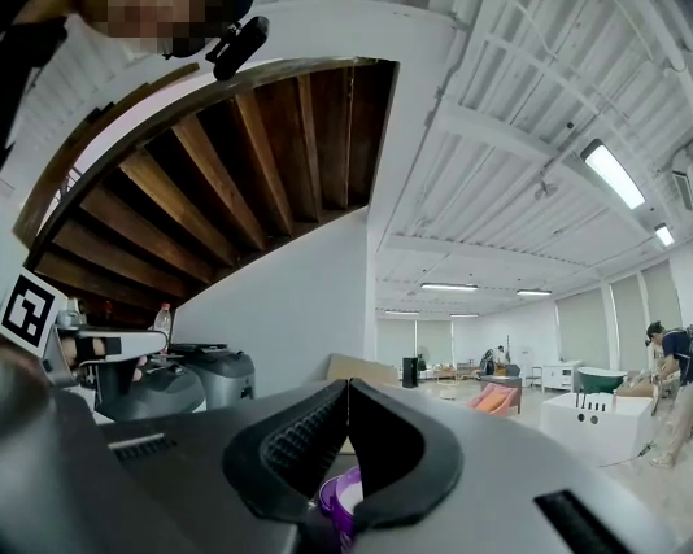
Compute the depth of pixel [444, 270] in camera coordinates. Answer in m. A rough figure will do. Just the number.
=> 3.39
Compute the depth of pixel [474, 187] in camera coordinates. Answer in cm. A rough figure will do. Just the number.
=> 156
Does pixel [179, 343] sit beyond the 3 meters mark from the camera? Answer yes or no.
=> no
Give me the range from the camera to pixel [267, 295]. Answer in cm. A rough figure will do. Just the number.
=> 155
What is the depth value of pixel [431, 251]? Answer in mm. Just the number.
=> 2469
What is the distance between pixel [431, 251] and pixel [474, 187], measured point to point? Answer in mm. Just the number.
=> 1042
